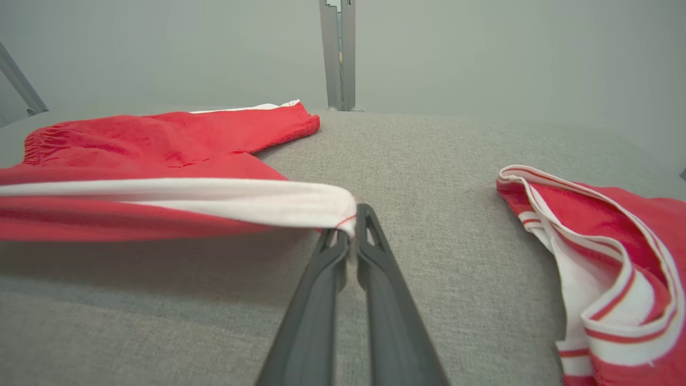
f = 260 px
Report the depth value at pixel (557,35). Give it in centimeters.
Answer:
Estimated at 52.0 centimeters.
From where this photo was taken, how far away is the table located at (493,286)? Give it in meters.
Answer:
Looks like 0.168 meters.
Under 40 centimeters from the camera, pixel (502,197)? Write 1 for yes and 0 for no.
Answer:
1
